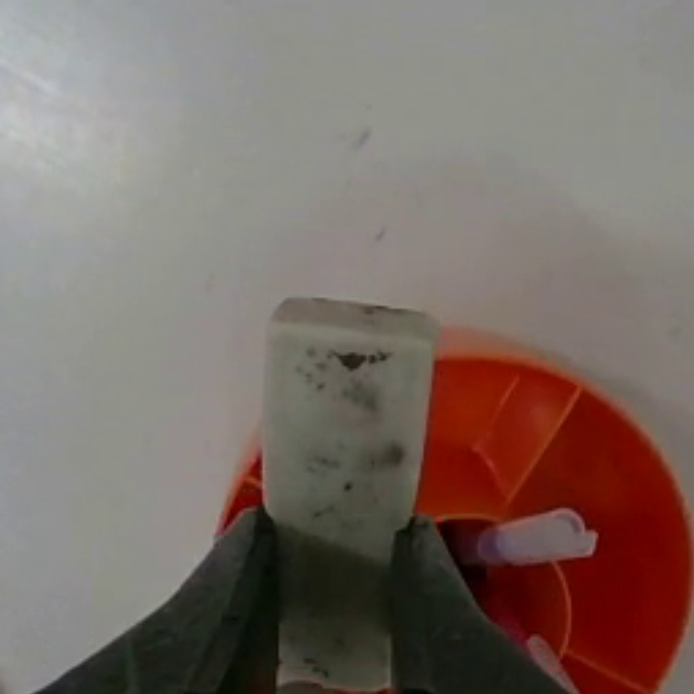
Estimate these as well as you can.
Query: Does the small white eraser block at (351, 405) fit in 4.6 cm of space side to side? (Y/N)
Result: Y.
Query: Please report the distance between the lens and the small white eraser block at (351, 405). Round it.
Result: 5 in.
